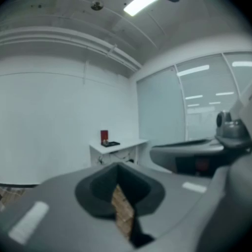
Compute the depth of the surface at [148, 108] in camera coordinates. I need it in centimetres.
Its depth is about 178.2 centimetres.
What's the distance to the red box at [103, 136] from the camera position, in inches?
Depth: 54.9 inches.
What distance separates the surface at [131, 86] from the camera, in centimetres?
Depth: 212.1 centimetres.
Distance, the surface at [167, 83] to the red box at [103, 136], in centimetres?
About 174.7 centimetres, straight-line.
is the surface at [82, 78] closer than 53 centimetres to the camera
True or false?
False.
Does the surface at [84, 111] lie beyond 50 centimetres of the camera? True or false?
True.
